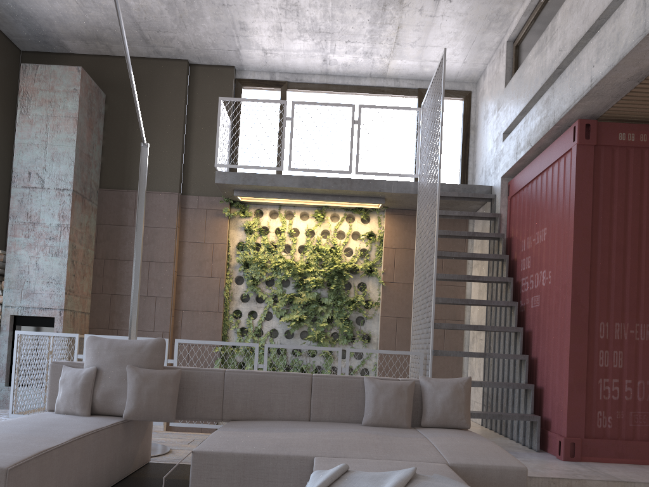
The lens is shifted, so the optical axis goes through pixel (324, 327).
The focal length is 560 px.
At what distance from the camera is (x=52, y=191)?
7248mm

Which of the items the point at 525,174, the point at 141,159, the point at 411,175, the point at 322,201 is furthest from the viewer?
the point at 322,201

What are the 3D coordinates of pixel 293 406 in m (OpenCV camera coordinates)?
(-0.22, 0.56, 3.92)

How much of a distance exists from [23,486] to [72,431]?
0.66 meters

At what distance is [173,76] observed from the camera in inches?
321

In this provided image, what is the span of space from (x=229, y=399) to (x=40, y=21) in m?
6.52

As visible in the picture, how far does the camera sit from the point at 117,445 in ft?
11.6

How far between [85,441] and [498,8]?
6.59 metres

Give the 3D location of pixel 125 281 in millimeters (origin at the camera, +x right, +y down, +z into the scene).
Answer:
(-2861, -654, 8002)

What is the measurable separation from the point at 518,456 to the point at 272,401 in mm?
2509

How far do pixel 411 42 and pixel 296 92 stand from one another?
189cm

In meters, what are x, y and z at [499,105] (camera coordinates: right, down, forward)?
(2.27, -2.88, 7.22)

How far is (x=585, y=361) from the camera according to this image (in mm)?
4990

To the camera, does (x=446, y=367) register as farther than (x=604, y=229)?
Yes

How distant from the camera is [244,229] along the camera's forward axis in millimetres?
8311

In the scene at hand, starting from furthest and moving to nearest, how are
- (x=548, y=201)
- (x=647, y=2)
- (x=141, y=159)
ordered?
(x=548, y=201) → (x=141, y=159) → (x=647, y=2)

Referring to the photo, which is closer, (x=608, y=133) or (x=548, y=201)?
(x=608, y=133)

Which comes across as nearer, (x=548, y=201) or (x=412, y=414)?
(x=412, y=414)

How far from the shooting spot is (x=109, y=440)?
11.1 feet

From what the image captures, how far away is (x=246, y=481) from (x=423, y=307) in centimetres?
405

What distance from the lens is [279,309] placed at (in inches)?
320

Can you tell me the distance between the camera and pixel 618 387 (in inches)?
197

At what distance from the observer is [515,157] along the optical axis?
6.46m
